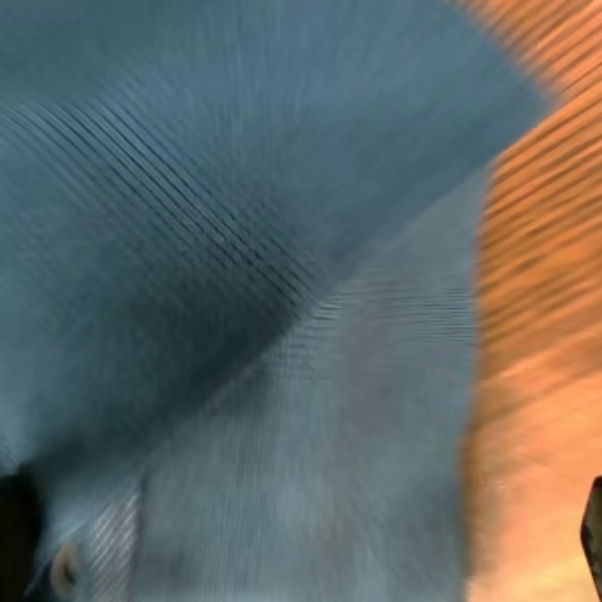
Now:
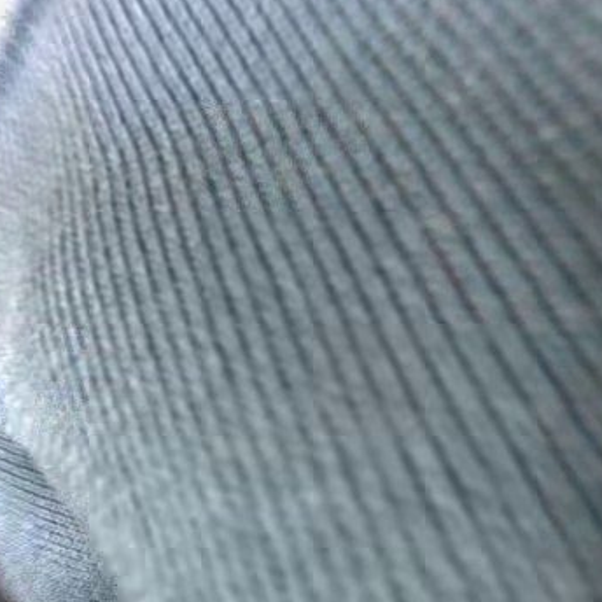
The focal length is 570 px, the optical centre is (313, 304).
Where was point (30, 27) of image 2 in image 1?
out of view
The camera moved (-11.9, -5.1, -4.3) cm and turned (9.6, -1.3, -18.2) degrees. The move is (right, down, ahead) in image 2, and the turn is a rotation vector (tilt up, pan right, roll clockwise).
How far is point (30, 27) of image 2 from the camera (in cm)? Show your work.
Same point in image 1: out of view, so can't triangulate
Depth ≈ 10.3 cm
